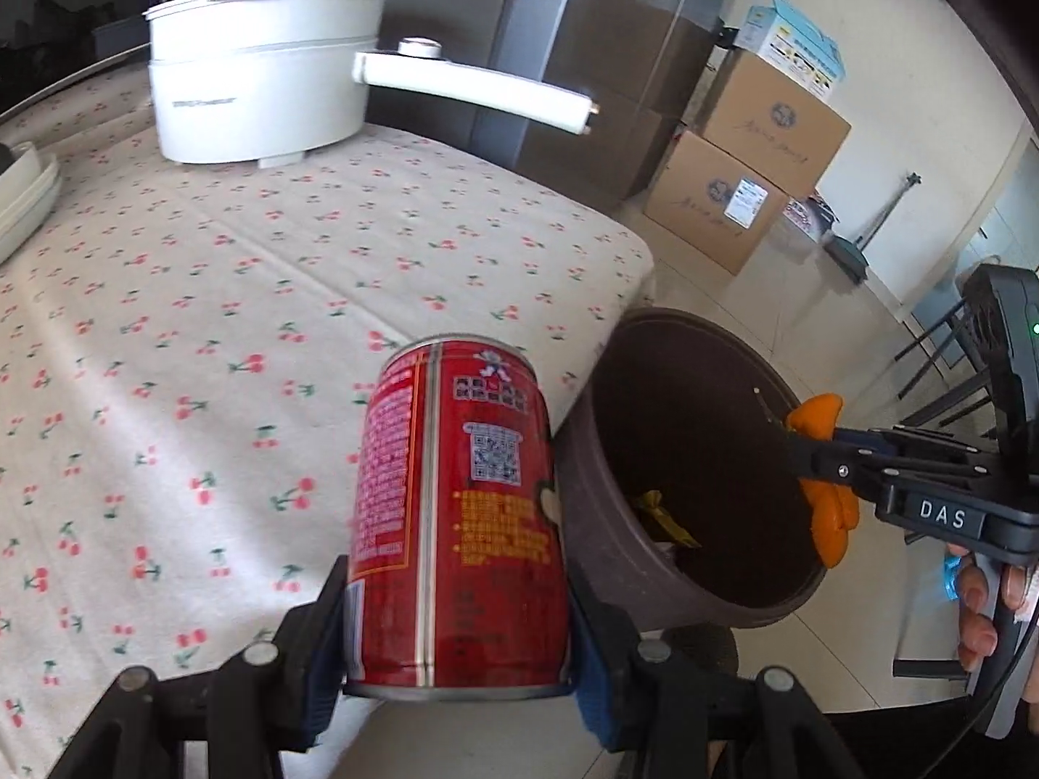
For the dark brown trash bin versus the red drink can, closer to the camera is the red drink can.
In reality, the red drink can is 4.5 cm wide.
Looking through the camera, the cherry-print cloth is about 20.2 cm away.
